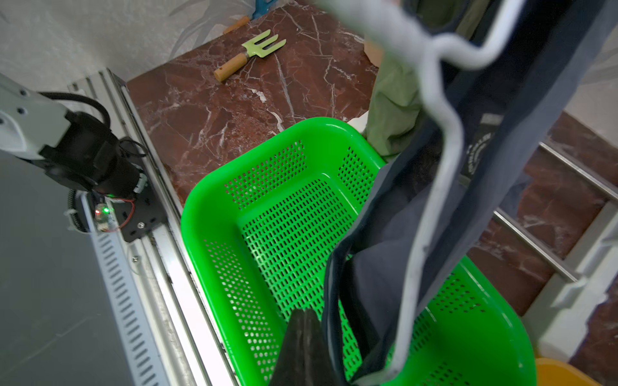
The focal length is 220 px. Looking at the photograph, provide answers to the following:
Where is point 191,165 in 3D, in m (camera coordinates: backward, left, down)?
(-0.414, 0.211, -0.052)

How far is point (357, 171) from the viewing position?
326 mm

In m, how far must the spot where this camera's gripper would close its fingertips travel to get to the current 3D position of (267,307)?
0.245

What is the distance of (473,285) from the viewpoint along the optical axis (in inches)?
9.39

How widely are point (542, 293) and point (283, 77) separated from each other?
1.859 ft

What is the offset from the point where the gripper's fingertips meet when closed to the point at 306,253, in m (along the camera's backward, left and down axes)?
(-0.246, -0.006, 0.036)

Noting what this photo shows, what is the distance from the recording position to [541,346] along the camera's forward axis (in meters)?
0.258

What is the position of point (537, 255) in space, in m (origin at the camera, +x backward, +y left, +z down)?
(-0.334, -0.364, 0.087)

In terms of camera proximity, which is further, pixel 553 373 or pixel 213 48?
pixel 213 48

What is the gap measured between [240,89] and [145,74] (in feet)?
0.770

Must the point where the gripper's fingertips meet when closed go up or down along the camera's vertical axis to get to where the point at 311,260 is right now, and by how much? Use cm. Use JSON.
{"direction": "down", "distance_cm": 4.5}

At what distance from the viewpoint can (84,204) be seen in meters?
0.391

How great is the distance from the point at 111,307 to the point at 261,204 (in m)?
0.266

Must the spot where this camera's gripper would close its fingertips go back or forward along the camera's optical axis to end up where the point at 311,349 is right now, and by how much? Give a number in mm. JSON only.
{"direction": "back", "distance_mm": 25}

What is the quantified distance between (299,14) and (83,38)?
1.595 feet

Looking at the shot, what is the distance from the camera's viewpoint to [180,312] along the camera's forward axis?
0.325m

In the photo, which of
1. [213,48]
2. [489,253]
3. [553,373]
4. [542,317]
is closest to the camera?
[553,373]

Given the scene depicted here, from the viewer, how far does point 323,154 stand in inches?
14.16

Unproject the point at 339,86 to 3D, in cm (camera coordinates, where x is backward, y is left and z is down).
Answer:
(-47.2, -8.1, -22.0)

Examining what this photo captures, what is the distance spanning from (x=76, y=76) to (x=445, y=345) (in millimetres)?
855

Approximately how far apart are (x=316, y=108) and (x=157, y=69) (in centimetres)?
38.9

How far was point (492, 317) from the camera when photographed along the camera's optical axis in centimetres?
23.0

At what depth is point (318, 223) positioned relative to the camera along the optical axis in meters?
0.356

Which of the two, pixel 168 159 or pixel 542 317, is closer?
pixel 542 317

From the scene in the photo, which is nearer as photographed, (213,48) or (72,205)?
(72,205)

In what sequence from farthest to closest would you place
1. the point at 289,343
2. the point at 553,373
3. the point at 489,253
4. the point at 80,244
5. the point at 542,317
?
the point at 80,244 > the point at 489,253 > the point at 542,317 > the point at 553,373 > the point at 289,343

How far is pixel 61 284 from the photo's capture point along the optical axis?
341 millimetres
